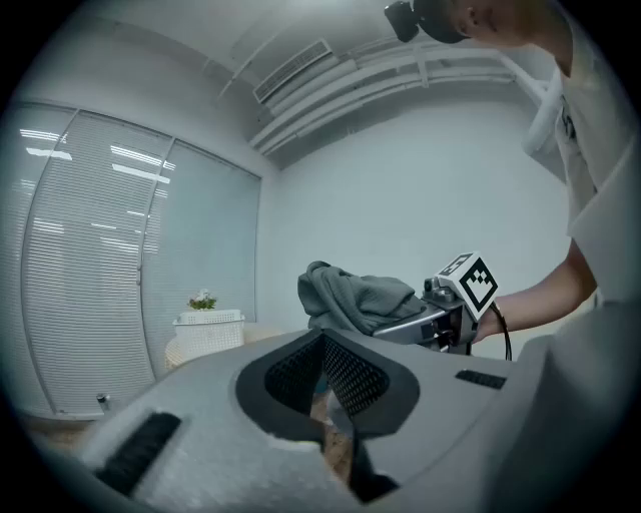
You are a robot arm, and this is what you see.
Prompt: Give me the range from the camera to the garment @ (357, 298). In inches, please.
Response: 7.5 in

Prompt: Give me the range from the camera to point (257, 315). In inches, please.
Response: 60.0 in

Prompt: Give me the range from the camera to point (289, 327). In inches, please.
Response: 60.0 in

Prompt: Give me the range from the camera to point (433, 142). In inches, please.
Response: 39.7 in

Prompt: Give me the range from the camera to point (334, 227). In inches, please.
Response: 56.0 in

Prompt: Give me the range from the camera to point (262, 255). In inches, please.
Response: 65.7 in

